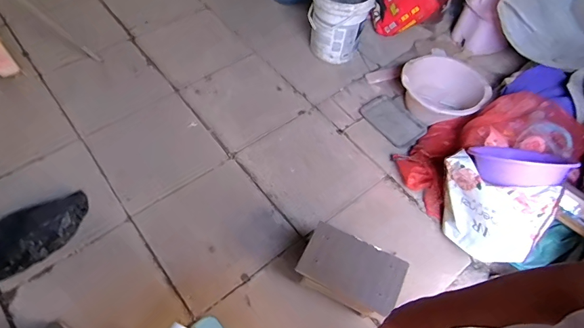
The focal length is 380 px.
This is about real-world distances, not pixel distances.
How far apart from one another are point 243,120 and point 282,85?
327mm

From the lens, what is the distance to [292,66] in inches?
86.33

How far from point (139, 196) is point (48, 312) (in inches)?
21.48

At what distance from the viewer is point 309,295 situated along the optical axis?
147.4cm

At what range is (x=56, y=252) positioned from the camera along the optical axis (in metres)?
1.489

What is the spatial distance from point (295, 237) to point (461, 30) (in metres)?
1.732

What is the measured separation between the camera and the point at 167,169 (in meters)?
1.798

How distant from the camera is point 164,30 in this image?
2297 millimetres

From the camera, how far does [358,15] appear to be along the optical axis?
1910mm

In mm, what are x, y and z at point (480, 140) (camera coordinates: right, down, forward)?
(834, -103, 1675)

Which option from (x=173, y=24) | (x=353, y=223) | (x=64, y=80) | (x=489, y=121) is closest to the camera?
(x=353, y=223)

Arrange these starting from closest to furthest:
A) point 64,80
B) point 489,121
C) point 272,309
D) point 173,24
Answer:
point 272,309
point 489,121
point 64,80
point 173,24

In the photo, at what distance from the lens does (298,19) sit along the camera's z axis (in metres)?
2.451

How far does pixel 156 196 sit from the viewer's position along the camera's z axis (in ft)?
5.622

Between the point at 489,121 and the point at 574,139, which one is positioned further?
the point at 489,121

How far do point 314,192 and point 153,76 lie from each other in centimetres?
111.3

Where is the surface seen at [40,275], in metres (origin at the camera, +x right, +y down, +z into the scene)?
(-0.963, 0.428, 1.455)

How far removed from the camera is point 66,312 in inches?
56.27

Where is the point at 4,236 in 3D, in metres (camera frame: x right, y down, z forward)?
(-1.185, 0.297, 1.562)

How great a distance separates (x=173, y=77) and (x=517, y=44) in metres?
1.886

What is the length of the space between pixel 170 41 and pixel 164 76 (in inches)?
11.43

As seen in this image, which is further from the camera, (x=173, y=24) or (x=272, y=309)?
(x=173, y=24)

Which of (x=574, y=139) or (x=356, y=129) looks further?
(x=356, y=129)
